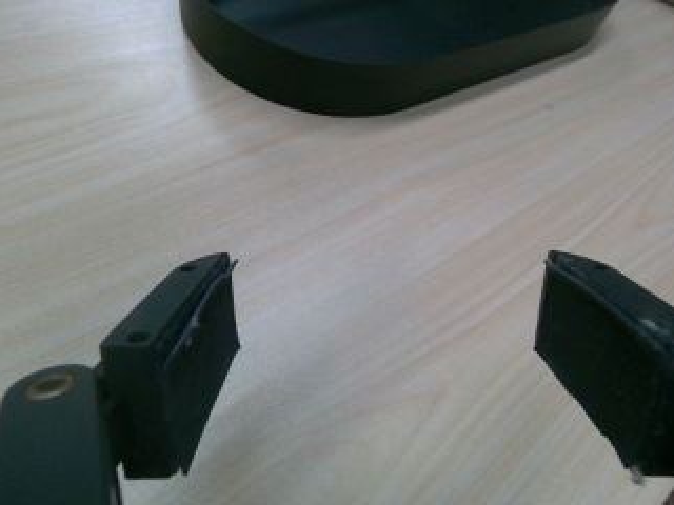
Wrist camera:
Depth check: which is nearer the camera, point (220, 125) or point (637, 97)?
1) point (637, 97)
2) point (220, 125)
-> 2) point (220, 125)
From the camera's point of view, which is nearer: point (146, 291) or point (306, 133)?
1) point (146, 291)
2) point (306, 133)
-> 1) point (146, 291)
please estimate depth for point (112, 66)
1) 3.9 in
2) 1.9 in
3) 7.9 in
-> 3) 7.9 in
